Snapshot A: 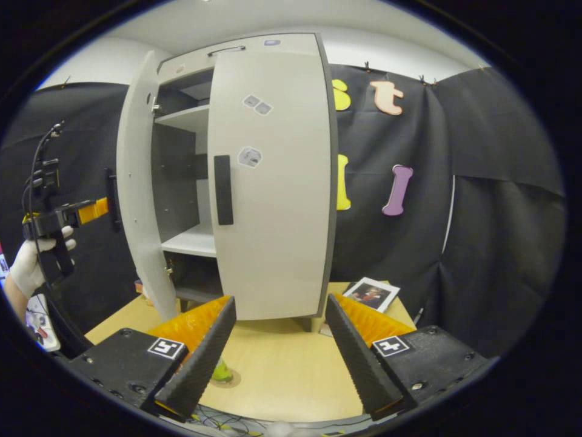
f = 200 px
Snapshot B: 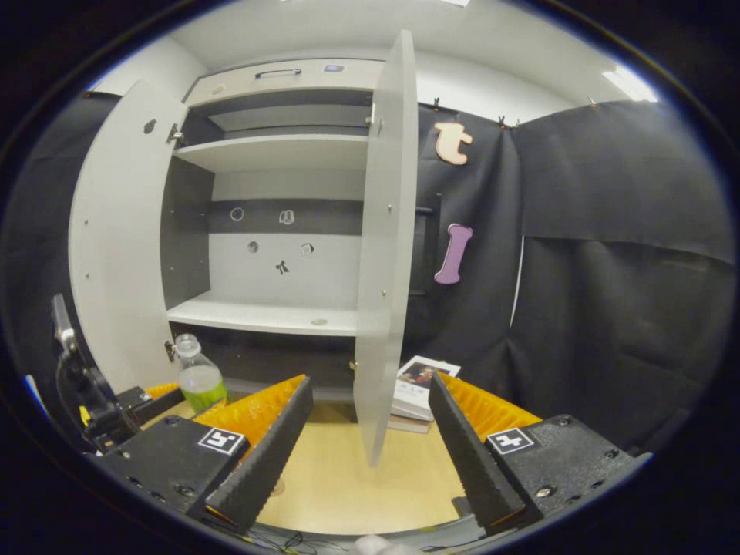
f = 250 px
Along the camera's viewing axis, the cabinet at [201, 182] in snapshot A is 723 mm out.
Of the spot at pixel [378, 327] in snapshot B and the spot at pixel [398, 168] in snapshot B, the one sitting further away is the spot at pixel [378, 327] in snapshot B.
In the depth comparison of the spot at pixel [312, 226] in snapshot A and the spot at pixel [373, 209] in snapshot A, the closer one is the spot at pixel [312, 226] in snapshot A.
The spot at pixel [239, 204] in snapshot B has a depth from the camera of 667 mm.
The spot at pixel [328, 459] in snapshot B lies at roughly 418 mm from the camera.
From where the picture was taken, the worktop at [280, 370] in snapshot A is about 390 mm away.
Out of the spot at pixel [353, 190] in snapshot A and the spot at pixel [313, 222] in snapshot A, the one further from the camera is the spot at pixel [353, 190] in snapshot A.
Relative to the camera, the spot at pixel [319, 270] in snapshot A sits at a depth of 467 mm.
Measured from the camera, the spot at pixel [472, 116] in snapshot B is 939 mm away.
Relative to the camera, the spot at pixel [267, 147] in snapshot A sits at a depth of 367 mm.
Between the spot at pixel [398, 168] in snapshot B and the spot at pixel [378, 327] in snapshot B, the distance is 200 mm.
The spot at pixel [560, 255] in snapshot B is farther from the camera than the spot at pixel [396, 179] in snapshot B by 578 mm.
